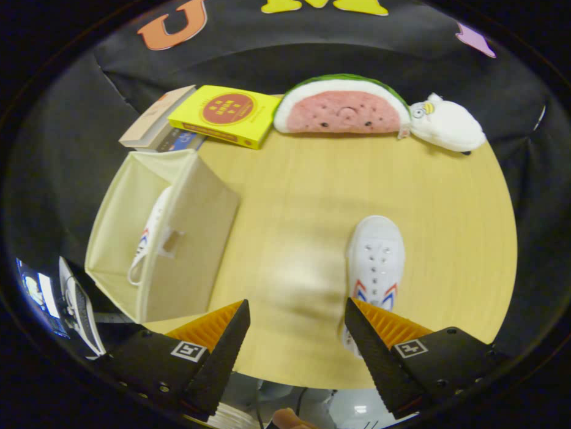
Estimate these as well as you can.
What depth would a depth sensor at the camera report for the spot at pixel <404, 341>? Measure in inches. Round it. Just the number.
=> 3
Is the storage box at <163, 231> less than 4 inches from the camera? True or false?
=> false
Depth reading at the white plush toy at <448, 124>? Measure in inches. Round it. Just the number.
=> 11
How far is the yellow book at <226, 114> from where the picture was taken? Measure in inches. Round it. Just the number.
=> 16
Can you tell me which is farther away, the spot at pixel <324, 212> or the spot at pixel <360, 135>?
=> spot at pixel <360, 135>
